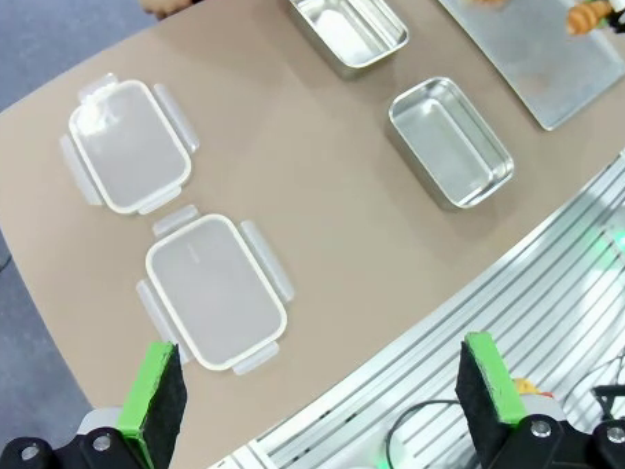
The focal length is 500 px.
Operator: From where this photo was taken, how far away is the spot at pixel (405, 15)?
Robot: Approximately 782mm.
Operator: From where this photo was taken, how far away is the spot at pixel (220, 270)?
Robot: Approximately 645mm.
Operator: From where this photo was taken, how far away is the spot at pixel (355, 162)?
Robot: Approximately 706mm.
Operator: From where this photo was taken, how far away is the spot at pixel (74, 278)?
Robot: Approximately 615mm.
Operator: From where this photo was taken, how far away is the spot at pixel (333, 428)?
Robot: Approximately 751mm.
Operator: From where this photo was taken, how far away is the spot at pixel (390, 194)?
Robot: Approximately 702mm.
